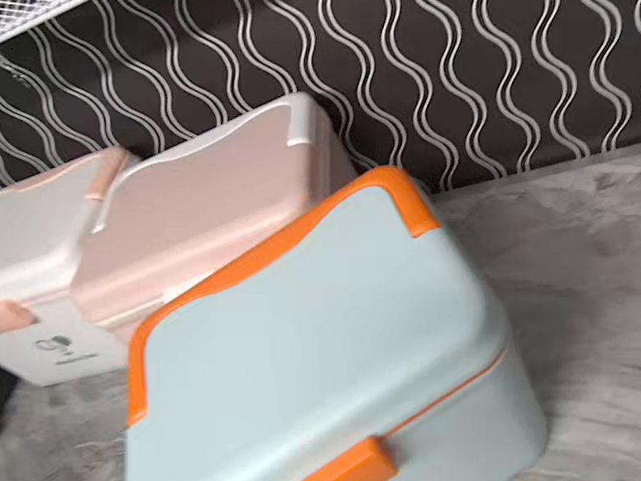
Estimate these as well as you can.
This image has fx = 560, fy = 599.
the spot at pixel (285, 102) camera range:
492 millimetres
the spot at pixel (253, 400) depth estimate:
299 millimetres
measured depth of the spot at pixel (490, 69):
482 millimetres
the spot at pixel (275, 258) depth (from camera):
363 millimetres
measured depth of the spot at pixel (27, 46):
579 millimetres
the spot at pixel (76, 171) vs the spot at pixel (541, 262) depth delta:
167 millimetres
